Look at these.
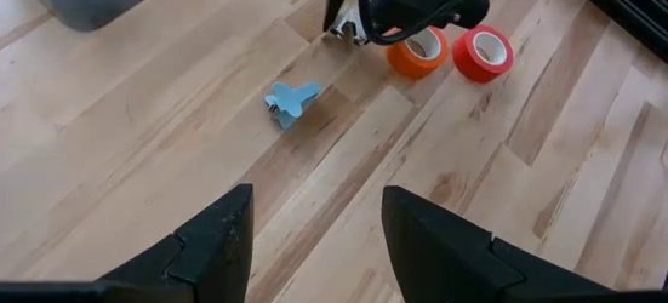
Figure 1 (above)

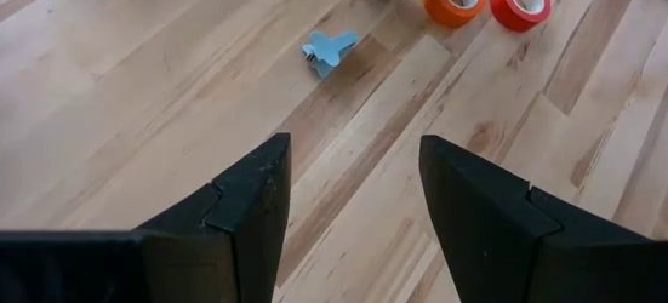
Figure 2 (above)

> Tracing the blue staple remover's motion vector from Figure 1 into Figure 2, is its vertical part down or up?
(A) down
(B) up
B
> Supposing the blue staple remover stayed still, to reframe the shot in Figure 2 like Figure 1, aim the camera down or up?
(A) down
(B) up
B
